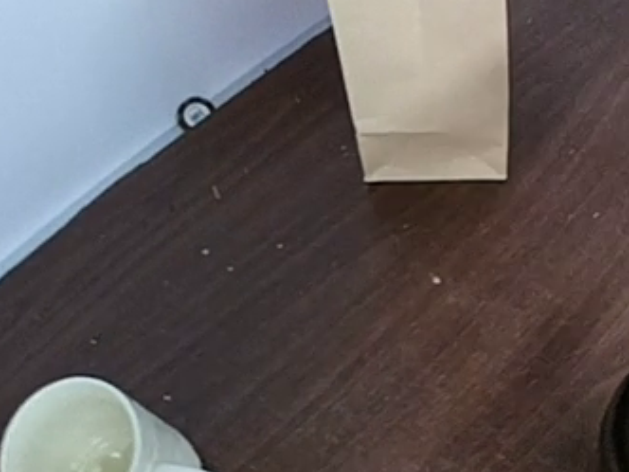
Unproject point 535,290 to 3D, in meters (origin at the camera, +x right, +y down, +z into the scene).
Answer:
(0.148, 0.037, 0.409)

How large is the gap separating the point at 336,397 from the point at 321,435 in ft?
0.088

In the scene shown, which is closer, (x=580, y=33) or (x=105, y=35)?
(x=105, y=35)

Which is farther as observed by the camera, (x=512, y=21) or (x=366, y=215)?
(x=512, y=21)

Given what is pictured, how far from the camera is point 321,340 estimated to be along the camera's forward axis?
1.386 ft

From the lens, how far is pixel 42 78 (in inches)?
19.68

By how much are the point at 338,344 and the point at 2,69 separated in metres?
0.346

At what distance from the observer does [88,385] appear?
339 millimetres

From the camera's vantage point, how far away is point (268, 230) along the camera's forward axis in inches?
19.34

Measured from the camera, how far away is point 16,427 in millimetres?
327

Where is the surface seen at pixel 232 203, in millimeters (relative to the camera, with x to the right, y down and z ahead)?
(-67, -26, 518)

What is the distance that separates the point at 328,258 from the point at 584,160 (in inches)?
8.46

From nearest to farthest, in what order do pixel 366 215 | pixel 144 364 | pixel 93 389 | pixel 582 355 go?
pixel 93 389
pixel 582 355
pixel 144 364
pixel 366 215

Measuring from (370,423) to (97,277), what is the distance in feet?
0.840

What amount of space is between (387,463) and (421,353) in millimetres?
76

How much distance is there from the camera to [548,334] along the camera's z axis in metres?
0.389

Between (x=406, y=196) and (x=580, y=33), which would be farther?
(x=580, y=33)

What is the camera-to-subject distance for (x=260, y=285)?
461 millimetres

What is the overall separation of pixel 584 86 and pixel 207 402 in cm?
40.6

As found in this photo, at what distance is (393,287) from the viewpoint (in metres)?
0.437

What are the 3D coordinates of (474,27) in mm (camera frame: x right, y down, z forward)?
(100, -128, 372)

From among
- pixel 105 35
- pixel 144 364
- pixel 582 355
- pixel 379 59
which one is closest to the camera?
pixel 582 355

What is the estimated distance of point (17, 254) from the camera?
21.71 inches
